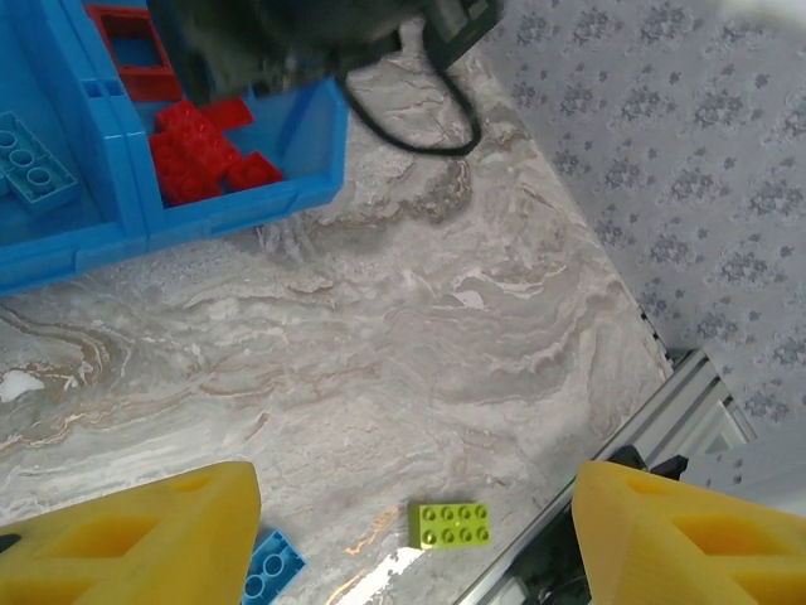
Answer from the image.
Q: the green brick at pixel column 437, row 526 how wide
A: approx. 31 mm
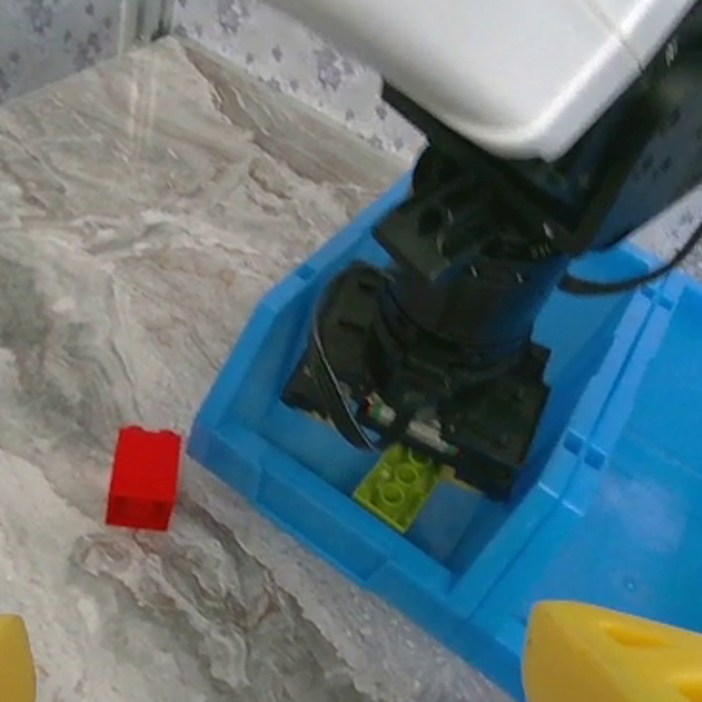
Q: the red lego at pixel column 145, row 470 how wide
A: approx. 31 mm
